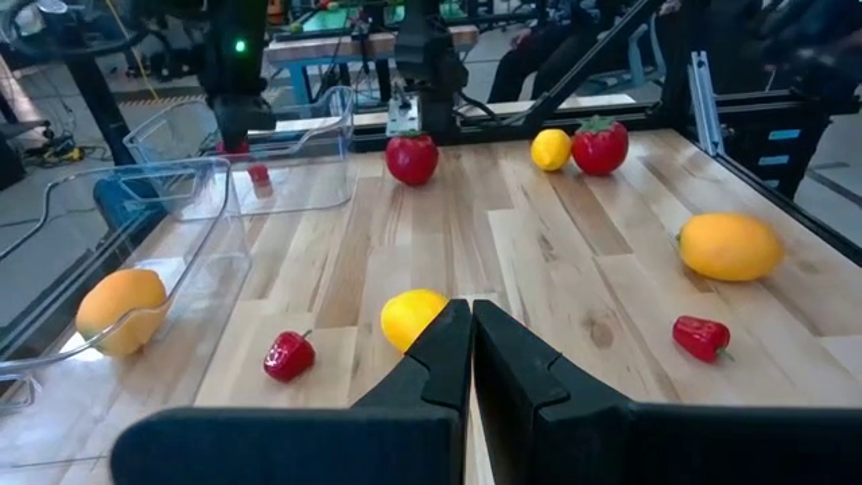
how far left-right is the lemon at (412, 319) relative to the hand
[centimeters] Left: 2.6 cm
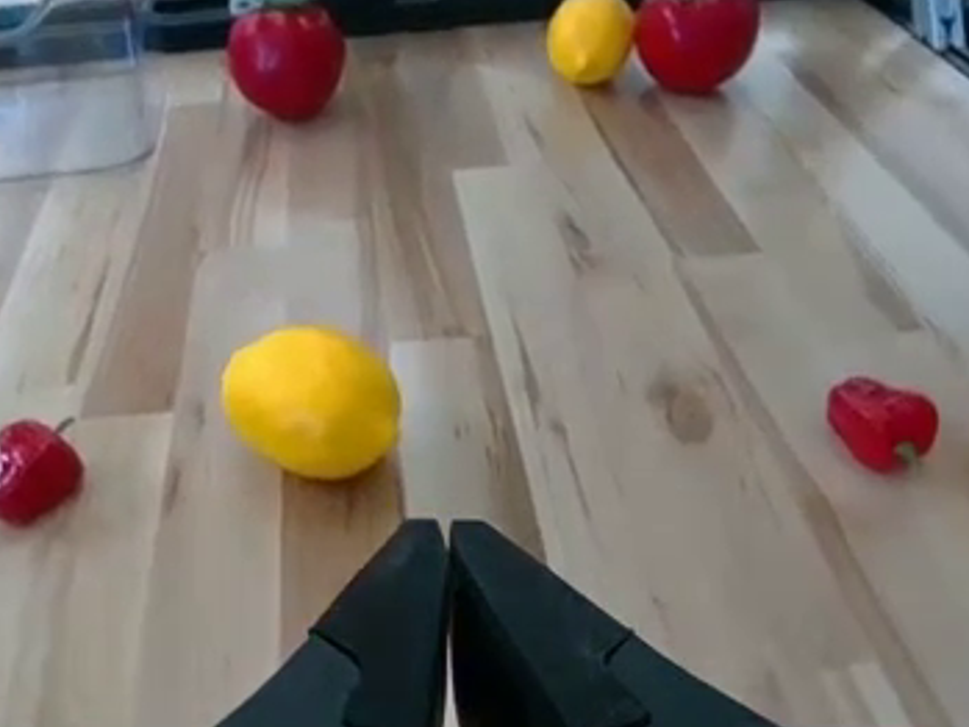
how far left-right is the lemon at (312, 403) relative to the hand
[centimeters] Left: 3.0 cm
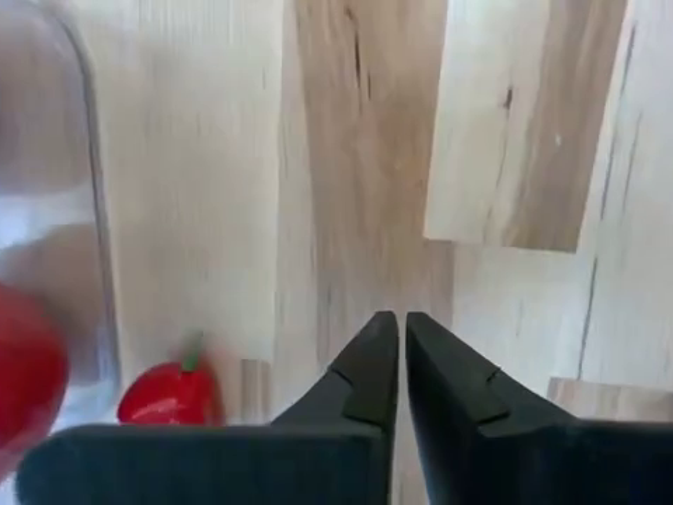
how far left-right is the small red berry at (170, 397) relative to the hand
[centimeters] Left: 6.6 cm
